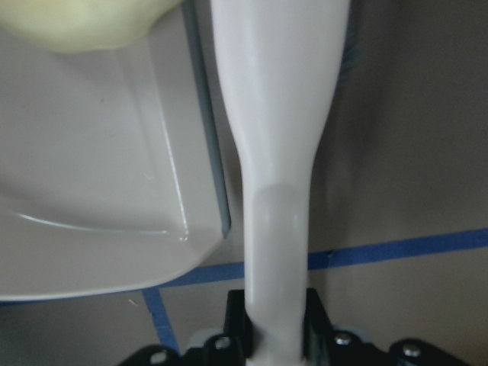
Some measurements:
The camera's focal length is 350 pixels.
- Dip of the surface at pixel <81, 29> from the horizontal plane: 12°
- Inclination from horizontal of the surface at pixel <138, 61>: 2°
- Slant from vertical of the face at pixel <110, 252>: 17°
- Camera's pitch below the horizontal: 69°
